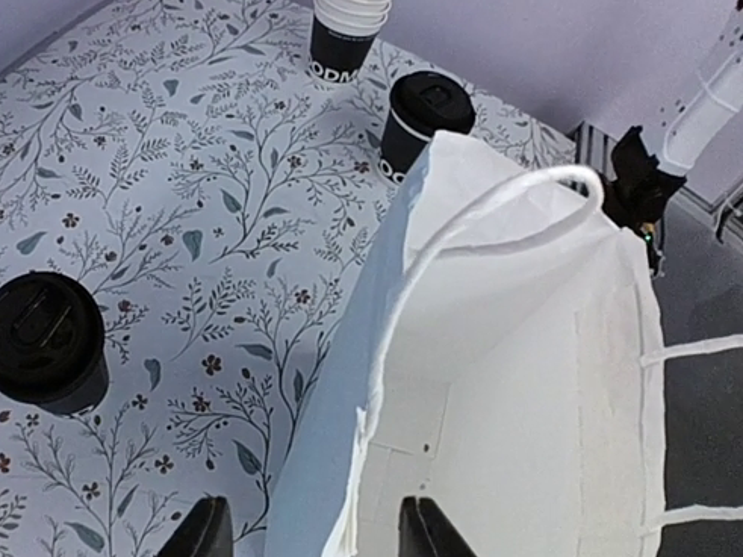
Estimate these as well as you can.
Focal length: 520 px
Prompt: Find the depth of the bag at (489, 386).
Response: Approximately 35.5 cm.

Prompt: Find the depth of the lid at (41, 323).
Response: Approximately 29.0 cm.

Prompt: In order to align with the lid at (41, 323), should the arm translate left or right?
Response: Left.

